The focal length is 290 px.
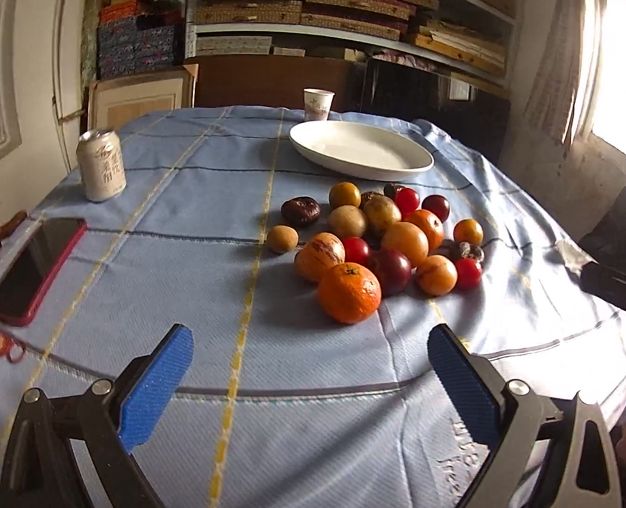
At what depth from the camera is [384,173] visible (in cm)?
38.7

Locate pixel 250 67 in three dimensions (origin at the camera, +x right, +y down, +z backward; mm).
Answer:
(-314, -940, -1210)

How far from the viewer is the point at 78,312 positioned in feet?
0.584

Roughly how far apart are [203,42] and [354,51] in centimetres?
80.9

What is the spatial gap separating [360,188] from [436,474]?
0.360 m

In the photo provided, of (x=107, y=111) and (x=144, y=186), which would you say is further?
(x=107, y=111)

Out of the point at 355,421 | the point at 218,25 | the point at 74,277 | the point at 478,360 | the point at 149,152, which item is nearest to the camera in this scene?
the point at 478,360

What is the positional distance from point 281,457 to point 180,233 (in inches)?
9.28

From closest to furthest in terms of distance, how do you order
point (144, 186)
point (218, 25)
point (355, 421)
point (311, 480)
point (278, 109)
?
1. point (311, 480)
2. point (355, 421)
3. point (144, 186)
4. point (278, 109)
5. point (218, 25)

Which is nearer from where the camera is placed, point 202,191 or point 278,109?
point 202,191

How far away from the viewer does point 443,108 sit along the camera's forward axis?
4.313ft

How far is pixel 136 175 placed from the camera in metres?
0.366

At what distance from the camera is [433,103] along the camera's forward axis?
129.8 cm

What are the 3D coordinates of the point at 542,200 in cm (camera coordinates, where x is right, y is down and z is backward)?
(134.7, -30.6, -126.5)

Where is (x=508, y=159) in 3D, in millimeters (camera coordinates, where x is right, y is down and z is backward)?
(1262, -601, -1470)

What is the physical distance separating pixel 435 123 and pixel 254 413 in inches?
64.09

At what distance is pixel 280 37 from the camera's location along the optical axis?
1.206 m

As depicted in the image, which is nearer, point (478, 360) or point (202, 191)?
point (478, 360)

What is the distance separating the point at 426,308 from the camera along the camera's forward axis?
0.231 m

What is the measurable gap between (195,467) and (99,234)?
26.9 centimetres

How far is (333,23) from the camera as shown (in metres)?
1.103

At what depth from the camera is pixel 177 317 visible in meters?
0.196

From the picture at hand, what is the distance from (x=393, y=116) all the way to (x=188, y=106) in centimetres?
104.7
